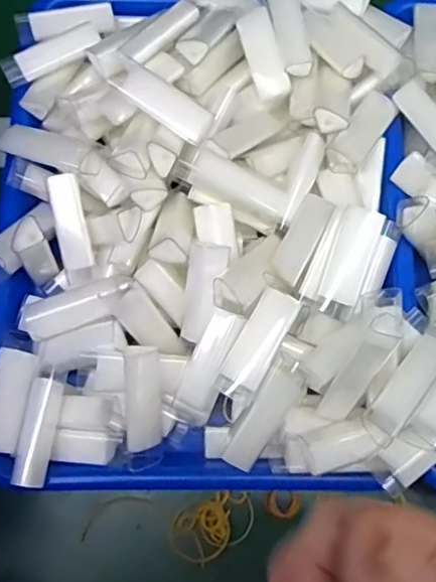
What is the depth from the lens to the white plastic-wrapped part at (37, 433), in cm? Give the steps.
Edges: (49, 377), (25, 487)
Actual span across the view ≈ 6.0 cm
Span in the image = √((49 - 25)² + (487 - 377)²) = 113 px
Focal length ≈ 590 px
Depth = focal length × actual span / span in the image = 590 × 6.0 / 113 = 31.3 cm
